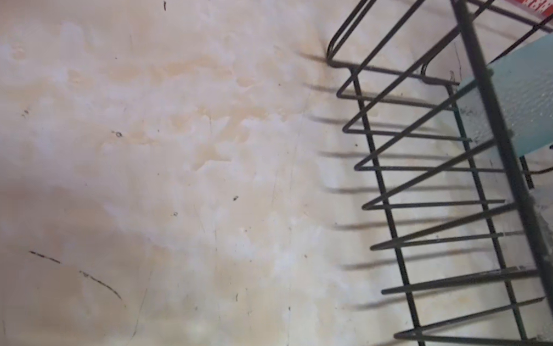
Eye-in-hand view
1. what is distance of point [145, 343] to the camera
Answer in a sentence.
I'd estimate 167 millimetres.
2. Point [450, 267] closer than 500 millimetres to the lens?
Yes.
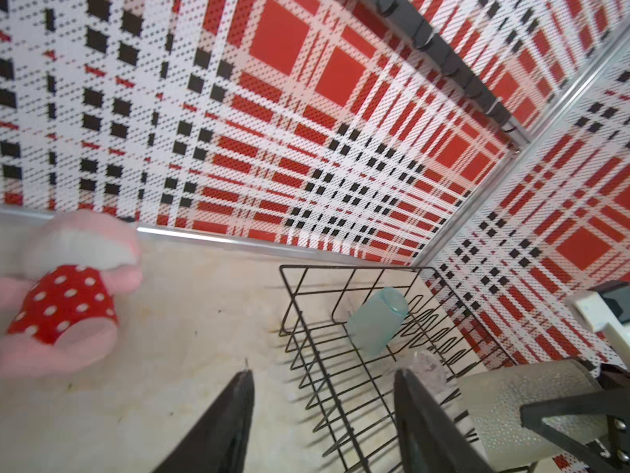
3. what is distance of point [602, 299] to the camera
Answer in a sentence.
I'd estimate 234 millimetres.
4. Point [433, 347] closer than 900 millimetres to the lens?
Yes.
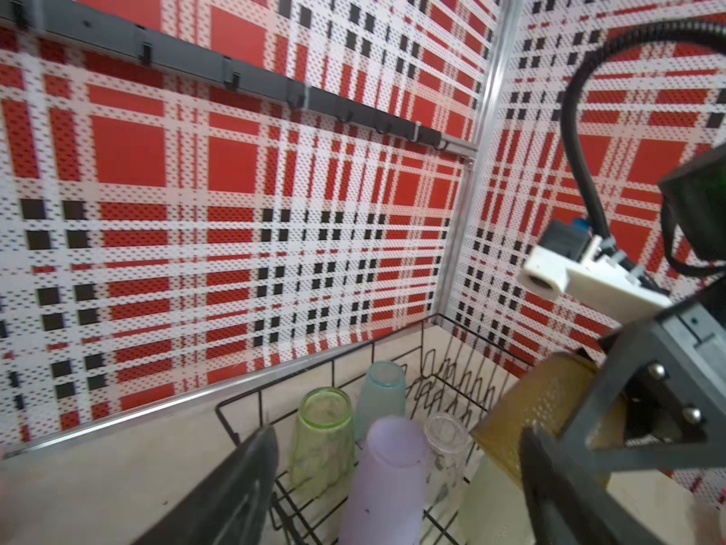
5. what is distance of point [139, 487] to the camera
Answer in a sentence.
I'd estimate 392 millimetres.
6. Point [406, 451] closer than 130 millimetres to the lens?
No.
